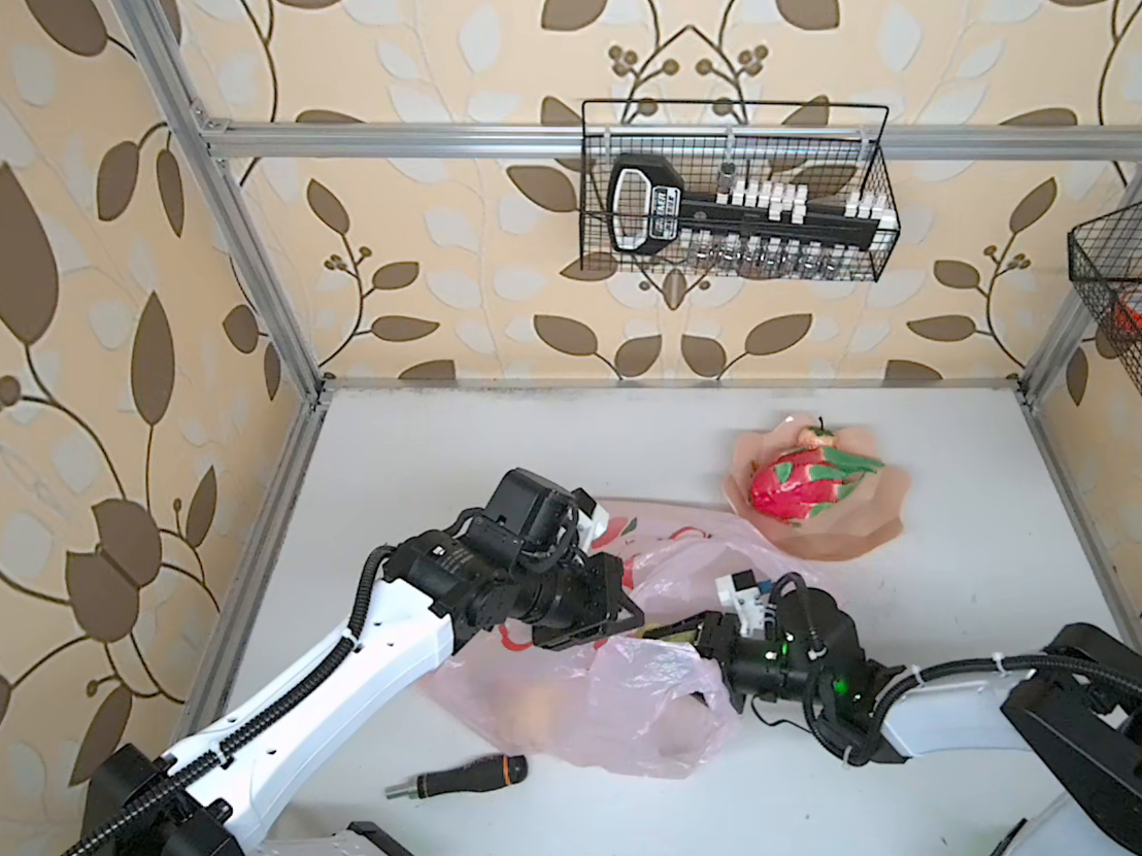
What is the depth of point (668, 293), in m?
1.131
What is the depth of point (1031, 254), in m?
1.074
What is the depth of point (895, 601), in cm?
98.6
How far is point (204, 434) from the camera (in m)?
0.989
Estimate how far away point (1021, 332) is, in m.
1.178
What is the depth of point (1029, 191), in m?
1.002
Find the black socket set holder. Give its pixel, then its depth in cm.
(652, 208), 85.6 cm
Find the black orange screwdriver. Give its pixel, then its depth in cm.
(504, 769), 81.9 cm
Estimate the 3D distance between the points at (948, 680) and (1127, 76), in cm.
75.6
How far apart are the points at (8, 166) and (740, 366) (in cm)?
93.2
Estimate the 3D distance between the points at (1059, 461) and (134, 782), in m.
1.232
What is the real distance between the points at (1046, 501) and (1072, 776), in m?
0.698
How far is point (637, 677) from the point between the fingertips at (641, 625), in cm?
6.5
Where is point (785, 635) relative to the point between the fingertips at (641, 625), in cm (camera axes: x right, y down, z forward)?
13.1, -0.5, -6.4
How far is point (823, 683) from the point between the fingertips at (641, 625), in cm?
18.1
